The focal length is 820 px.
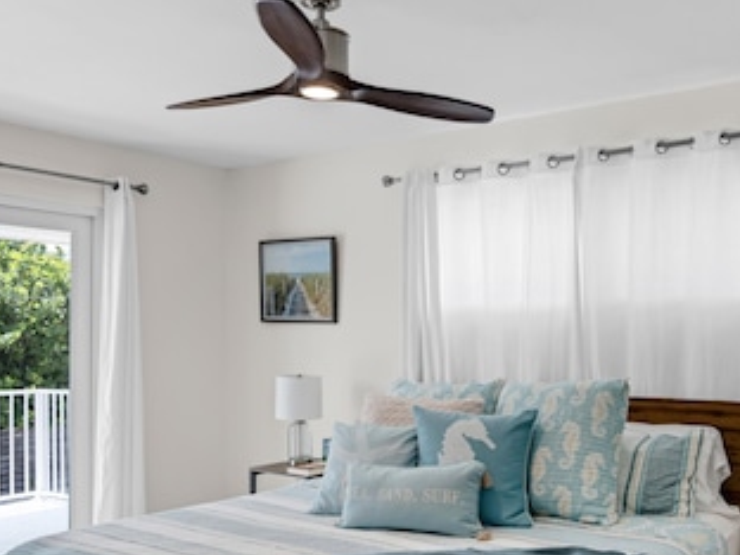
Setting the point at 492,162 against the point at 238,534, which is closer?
the point at 238,534

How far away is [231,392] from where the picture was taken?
5.68 metres

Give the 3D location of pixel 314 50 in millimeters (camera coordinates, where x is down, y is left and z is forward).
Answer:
(-645, 149, 2450)

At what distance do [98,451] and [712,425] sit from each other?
11.2ft

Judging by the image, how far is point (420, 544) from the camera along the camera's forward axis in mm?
2740

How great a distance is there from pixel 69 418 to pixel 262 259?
4.86 feet

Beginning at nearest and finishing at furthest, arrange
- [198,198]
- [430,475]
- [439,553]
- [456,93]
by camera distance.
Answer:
[439,553] < [430,475] < [456,93] < [198,198]

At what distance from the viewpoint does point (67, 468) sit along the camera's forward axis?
197 inches

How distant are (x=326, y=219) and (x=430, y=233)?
0.87 meters

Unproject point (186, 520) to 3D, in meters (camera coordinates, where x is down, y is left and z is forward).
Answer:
(0.92, 0.68, 3.14)

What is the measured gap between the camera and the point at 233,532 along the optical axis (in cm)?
295

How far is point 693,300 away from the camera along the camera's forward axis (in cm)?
354

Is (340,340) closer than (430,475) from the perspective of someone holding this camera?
No

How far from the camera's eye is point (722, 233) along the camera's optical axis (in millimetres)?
3482

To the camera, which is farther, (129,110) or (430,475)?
(129,110)

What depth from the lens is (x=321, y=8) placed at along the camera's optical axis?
2822mm

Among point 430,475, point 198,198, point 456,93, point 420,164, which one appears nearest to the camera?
point 430,475

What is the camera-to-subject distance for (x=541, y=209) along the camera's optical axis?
410 centimetres

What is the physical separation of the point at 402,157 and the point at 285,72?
49.9 inches

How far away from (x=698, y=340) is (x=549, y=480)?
102 centimetres

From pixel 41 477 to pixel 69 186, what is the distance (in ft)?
5.55

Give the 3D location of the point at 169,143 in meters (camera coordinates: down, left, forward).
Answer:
(-0.77, 1.14, 5.07)

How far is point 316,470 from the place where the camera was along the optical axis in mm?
4495
